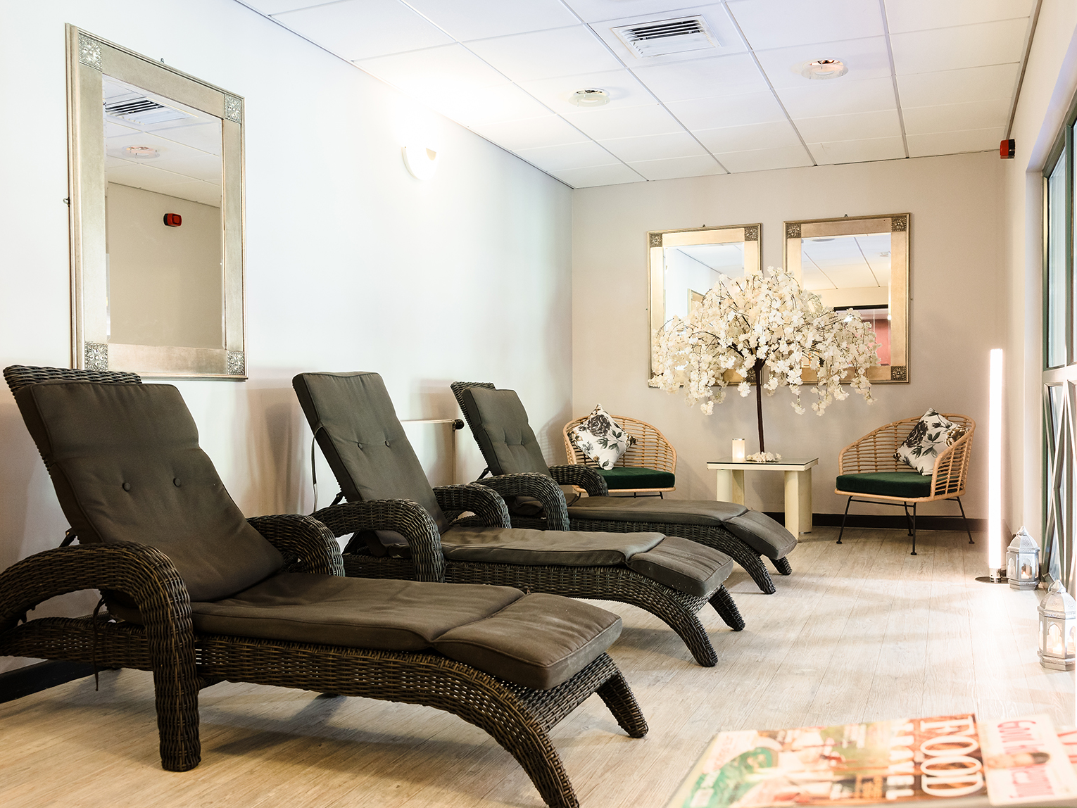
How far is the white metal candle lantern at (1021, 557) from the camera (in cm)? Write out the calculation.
Opposite edges: (1023, 526), (1020, 589)
Physical span ≈ 31.5 cm
Span in the image = √((1023 − 1020)² + (589 − 526)²) = 63 px
Focal length ≈ 920 px
Depth = focal length × physical span / span in the image = 920 × 31.5 / 63 = 460.0 cm
